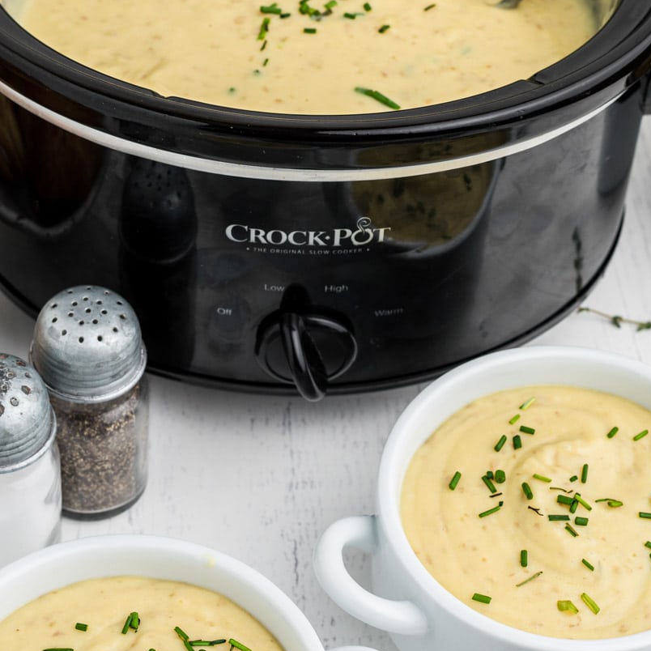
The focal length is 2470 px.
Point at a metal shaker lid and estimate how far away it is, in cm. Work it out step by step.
Position in the image: (88, 344)
Edges: (61, 291), (112, 395)
Size in the image = √((112 - 61)² + (395 - 291)²) = 116 px
Actual size ≈ 4.2 cm
Distance = focal length · actual size / size in the image = 2470 · 4.2 / 116 = 89.4 cm
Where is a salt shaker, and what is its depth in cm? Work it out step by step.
Position in the image: (97, 397)
Edges: (82, 286), (108, 513)
Size in the image = √((108 - 82)² + (513 - 286)²) = 228 px
Actual size ≈ 8.3 cm
Distance = focal length · actual size / size in the image = 2470 · 8.3 / 228 = 89.9 cm
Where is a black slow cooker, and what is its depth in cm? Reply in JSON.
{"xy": [295, 187], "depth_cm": 88.1}
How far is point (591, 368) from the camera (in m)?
0.926
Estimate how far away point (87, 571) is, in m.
0.851
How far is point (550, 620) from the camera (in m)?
0.851
